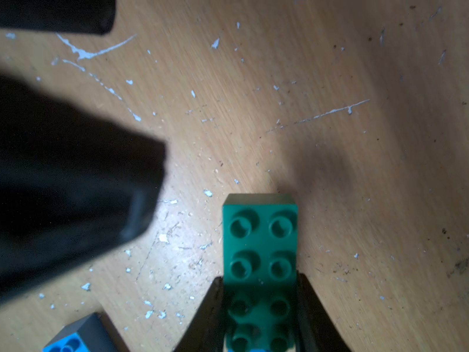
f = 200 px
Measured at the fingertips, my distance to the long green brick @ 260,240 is 0.03 m.
